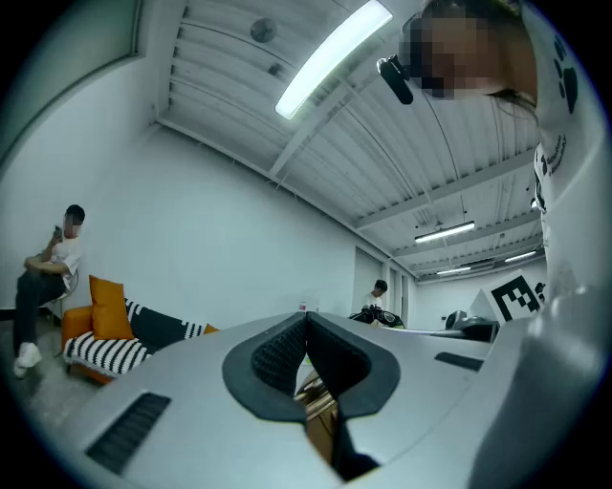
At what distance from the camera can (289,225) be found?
88.13 inches

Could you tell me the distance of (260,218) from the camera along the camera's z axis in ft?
6.486

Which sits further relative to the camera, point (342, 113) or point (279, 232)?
point (279, 232)

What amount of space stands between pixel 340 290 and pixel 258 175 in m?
2.458

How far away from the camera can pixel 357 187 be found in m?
2.225

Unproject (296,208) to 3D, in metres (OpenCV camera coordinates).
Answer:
(-0.173, -0.599, 2.421)

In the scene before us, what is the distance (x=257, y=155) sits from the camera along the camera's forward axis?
6.257 feet

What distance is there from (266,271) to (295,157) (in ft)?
5.456

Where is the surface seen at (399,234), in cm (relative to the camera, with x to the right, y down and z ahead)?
(224.6, -22.5, 318.1)

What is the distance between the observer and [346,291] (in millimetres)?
2656

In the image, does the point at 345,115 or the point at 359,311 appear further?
the point at 359,311

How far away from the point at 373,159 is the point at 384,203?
38.51 inches

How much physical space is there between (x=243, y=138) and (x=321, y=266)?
2.328 metres

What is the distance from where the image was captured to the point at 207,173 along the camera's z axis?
1.630m

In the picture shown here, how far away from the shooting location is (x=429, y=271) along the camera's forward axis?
15.542ft

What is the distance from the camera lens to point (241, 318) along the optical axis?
1.507 metres

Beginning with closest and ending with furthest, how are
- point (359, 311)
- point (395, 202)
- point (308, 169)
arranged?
point (308, 169) → point (395, 202) → point (359, 311)

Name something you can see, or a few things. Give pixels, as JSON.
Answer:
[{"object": "backpack", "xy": [316, 400]}]
